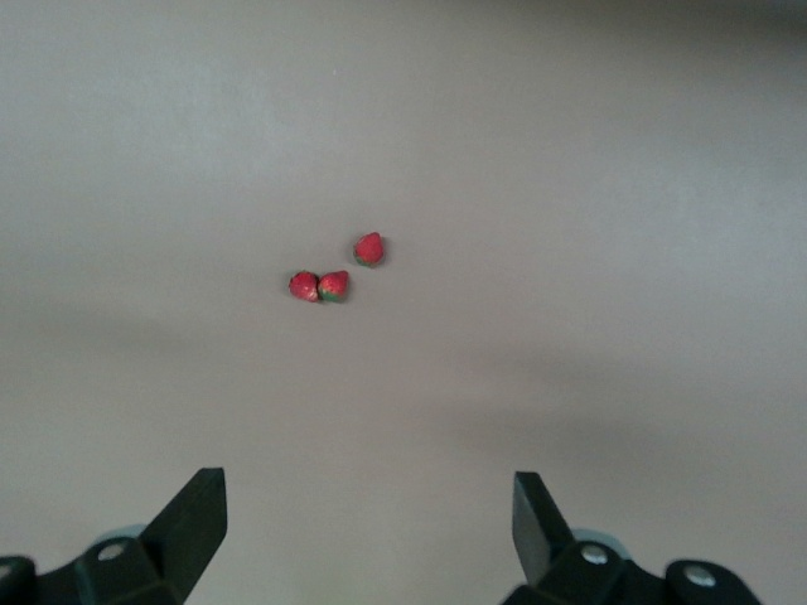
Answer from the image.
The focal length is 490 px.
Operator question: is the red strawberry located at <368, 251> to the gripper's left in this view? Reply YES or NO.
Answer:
YES.
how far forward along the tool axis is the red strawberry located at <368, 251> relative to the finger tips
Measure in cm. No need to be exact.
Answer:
About 38 centimeters.
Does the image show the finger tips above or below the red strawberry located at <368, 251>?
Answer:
Below.
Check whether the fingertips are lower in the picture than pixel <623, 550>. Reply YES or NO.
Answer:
NO.
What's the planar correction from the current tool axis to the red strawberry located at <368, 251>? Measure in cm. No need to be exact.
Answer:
Left by 3 centimeters; up by 7 centimeters.
